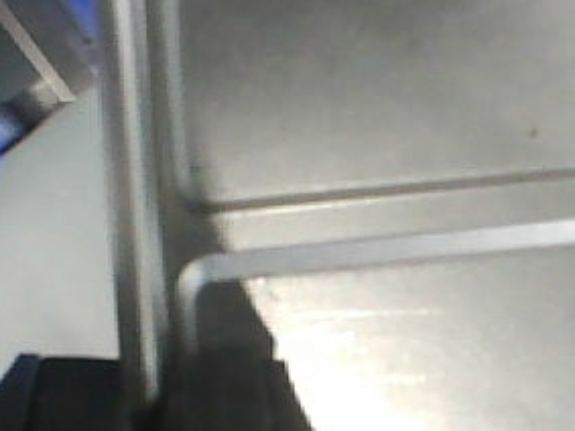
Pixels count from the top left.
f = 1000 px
**Guess how far the spot at (257, 364) is from the lens. [centimeters]**
10.3 centimetres

**Which of the spot at (194, 43) or the spot at (433, 161) is the shorter distance from the camera?**
the spot at (194, 43)

**What's the distance to the spot at (417, 381) from the camera position (centimeters)?**
14.3 centimetres

**depth from camera for the spot at (423, 263)
[centimeters]**
14.0 centimetres

**At what distance from the camera does the spot at (500, 373) appear (centimeters)?**
14.5 centimetres

